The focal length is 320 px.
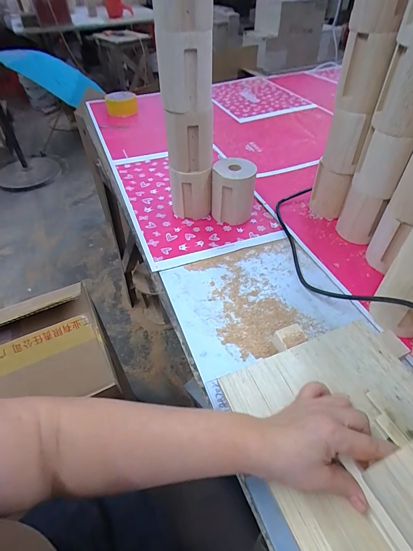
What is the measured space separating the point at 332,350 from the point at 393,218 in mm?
236

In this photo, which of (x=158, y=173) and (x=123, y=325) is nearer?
(x=158, y=173)

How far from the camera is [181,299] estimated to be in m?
0.487

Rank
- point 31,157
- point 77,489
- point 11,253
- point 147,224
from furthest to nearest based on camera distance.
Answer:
point 31,157 → point 11,253 → point 147,224 → point 77,489

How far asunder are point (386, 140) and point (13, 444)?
0.557m

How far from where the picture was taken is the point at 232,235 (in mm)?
602

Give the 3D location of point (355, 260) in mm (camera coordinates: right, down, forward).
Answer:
(260, -27, 552)

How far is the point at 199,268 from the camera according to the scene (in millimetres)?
532

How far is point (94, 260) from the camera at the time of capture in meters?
1.580

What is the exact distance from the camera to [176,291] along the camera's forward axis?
49.6 cm

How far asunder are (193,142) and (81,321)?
0.349m

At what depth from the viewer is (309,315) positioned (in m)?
0.469

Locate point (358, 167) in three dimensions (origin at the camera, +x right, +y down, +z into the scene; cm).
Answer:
(25.4, -18.0, 52.7)

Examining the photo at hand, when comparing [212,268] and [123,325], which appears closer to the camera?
[212,268]

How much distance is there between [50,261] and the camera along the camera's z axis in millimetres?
1527

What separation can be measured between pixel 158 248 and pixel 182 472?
1.223 feet

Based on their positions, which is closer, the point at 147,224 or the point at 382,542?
the point at 382,542

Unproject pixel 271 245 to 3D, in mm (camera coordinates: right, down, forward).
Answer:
(120, -55, 580)

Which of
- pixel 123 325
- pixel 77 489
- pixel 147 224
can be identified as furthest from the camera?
pixel 123 325

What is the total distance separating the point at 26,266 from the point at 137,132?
95.7cm

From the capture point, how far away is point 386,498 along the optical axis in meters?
0.237

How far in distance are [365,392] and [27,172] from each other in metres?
2.398

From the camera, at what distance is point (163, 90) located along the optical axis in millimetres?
540
